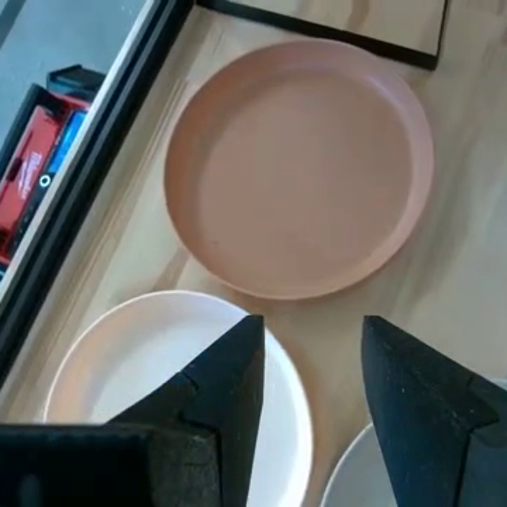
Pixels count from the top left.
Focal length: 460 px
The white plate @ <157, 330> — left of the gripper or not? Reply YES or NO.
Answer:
YES
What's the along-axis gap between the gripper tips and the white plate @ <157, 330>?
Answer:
19.5 cm
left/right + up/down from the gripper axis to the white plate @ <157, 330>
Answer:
left: 9.8 cm / down: 10.7 cm
